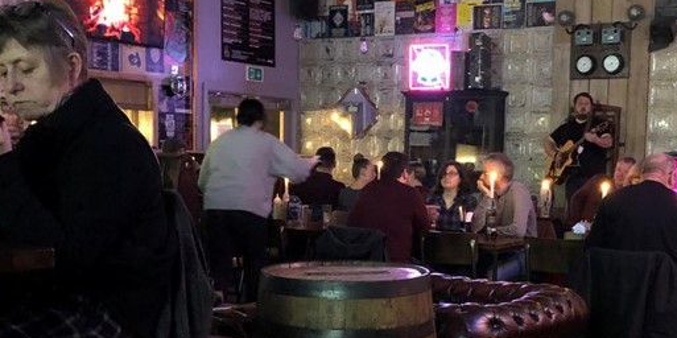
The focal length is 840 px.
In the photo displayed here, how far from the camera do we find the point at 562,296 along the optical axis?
3.63 m

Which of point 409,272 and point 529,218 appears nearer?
point 409,272

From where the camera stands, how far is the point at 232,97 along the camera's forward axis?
10312mm

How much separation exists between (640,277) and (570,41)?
5.71m

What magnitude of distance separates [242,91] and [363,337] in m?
8.16

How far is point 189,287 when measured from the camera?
2035 millimetres

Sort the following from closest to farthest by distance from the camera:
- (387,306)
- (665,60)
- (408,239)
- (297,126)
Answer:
(387,306), (408,239), (665,60), (297,126)

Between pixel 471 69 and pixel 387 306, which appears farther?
pixel 471 69

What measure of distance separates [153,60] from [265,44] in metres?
1.89

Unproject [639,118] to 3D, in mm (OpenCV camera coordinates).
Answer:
(3257, -553, 8873)

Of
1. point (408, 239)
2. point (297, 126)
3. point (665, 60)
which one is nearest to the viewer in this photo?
point (408, 239)

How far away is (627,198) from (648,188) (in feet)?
0.44

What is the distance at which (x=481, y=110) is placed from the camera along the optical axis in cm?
964

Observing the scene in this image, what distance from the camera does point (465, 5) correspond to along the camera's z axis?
10123 millimetres

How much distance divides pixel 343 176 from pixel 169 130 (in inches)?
102

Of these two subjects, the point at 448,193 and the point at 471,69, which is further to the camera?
the point at 471,69

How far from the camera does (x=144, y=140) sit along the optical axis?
1.96 meters

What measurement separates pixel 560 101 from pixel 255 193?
4872mm

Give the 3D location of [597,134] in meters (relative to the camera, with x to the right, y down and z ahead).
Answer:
(2.71, -0.37, 8.62)

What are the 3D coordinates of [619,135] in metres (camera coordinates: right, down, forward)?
(3.07, -0.37, 8.97)

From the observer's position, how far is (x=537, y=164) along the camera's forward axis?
9.54 meters

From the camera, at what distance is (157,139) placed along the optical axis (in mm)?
9335

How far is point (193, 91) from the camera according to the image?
978cm
